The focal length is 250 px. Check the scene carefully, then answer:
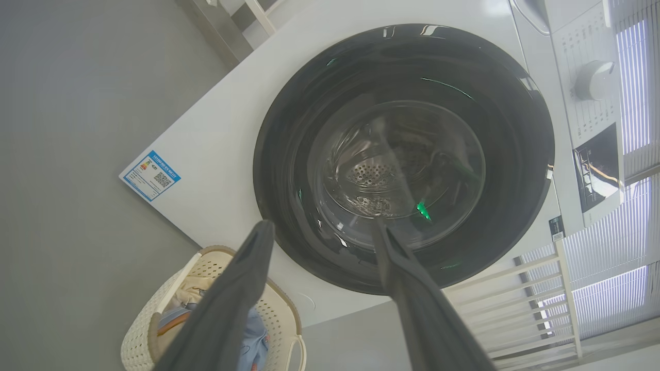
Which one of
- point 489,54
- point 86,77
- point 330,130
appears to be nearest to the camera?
point 489,54

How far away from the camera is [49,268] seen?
34.4 centimetres

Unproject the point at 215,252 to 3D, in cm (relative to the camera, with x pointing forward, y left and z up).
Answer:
(46.0, 20.7, -13.2)

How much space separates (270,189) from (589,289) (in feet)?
8.20

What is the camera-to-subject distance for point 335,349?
80.1cm

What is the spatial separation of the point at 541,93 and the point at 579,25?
0.10m

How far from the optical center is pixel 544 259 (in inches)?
55.92

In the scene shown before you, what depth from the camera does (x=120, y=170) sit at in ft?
1.64

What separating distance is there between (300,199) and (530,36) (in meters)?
0.40

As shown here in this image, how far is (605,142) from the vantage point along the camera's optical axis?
0.38 metres

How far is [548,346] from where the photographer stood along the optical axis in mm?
1853

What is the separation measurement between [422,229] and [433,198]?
0.217 ft

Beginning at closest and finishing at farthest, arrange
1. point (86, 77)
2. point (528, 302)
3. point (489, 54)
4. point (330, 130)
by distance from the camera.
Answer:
point (489, 54), point (330, 130), point (86, 77), point (528, 302)

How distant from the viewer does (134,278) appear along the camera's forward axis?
1.427 ft

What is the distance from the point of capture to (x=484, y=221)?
1.411 feet

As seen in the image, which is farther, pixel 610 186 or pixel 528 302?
pixel 528 302

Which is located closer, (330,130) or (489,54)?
(489,54)

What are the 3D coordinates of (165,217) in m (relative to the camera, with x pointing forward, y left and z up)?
(0.521, 0.339, -0.076)

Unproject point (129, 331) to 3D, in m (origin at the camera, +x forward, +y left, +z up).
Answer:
(0.372, 0.304, -0.229)

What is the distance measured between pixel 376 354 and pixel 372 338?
2.25 inches

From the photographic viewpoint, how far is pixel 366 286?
504 mm

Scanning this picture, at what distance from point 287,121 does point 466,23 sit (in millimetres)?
257
